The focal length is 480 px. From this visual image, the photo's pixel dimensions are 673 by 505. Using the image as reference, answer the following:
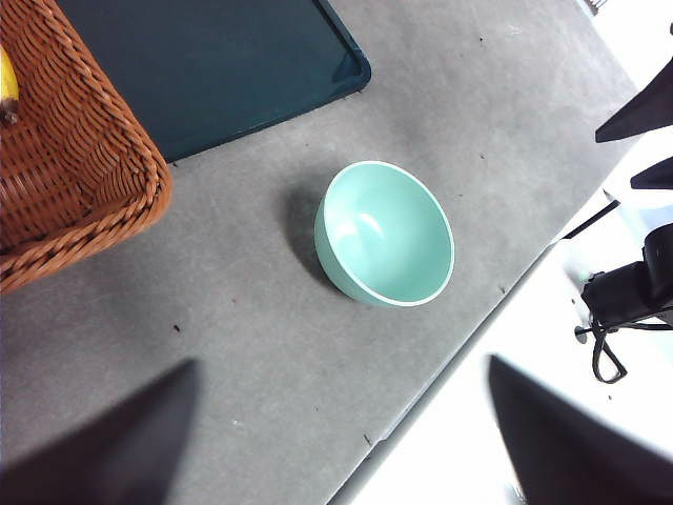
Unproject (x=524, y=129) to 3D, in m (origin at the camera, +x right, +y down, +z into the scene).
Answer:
(0.232, -0.159, 0.620)

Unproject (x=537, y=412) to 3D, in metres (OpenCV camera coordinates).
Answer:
(0.037, 0.030, 0.091)

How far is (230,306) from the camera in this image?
337 millimetres

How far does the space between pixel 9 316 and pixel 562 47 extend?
81.2cm

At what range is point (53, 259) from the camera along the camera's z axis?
236 millimetres

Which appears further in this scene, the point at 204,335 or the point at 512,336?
the point at 512,336

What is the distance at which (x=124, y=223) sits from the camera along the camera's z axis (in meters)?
0.26

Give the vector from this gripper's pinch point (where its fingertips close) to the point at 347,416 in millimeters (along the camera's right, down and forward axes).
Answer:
(1, 90, 228)

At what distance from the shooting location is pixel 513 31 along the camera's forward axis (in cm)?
70.2

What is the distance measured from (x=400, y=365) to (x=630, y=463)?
1.064 feet

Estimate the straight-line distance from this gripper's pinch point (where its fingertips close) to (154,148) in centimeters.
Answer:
21.3

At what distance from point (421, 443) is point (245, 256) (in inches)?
7.84

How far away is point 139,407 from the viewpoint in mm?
94

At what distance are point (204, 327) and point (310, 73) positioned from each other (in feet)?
0.87

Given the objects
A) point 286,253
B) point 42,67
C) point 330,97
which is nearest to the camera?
point 42,67

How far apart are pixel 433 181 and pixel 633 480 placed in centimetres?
44.3

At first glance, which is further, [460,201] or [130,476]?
[460,201]

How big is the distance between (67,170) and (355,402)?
25.2cm

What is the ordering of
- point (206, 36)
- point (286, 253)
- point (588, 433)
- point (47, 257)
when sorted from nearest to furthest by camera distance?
point (588, 433) → point (47, 257) → point (286, 253) → point (206, 36)

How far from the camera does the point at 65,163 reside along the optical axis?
0.30 meters

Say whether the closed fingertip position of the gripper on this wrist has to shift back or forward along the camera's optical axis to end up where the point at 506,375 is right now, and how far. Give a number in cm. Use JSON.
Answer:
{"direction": "back", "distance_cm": 1.8}

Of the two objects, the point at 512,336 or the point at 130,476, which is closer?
the point at 130,476

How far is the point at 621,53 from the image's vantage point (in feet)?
2.91

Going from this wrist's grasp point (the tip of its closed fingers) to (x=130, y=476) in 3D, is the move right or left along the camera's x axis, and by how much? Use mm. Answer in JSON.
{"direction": "left", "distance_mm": 40}

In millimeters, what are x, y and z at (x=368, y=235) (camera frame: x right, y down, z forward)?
(21, -16, 423)

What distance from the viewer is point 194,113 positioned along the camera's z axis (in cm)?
37.5

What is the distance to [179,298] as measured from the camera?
1.054 ft
